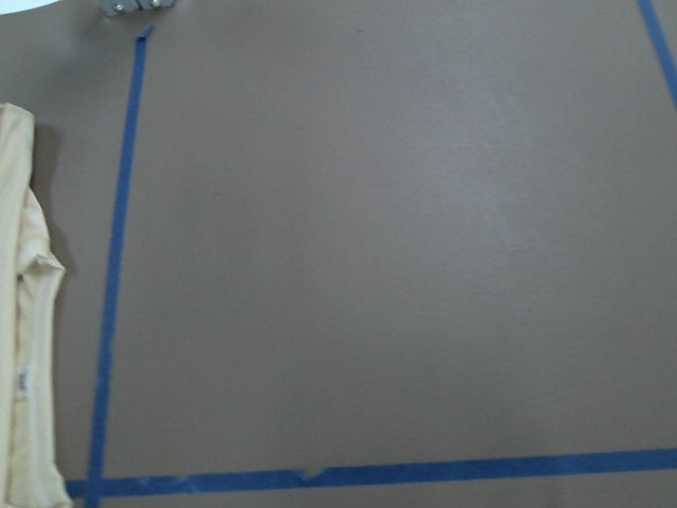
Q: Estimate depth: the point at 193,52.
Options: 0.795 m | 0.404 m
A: 0.404 m
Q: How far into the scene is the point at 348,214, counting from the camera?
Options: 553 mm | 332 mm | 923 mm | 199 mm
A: 332 mm
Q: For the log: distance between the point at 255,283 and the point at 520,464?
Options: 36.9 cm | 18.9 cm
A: 18.9 cm
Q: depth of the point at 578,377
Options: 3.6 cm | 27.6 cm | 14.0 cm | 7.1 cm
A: 27.6 cm
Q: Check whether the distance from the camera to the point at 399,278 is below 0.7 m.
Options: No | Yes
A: Yes
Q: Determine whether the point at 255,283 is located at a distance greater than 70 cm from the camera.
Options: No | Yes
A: No
